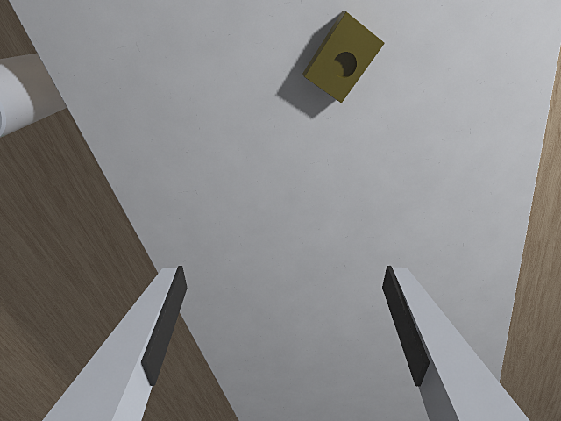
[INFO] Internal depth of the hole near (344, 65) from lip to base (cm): 1.0 cm
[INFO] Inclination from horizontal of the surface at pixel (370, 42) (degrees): 0°
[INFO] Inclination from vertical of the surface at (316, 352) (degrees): 90°
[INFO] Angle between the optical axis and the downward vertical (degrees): 30°
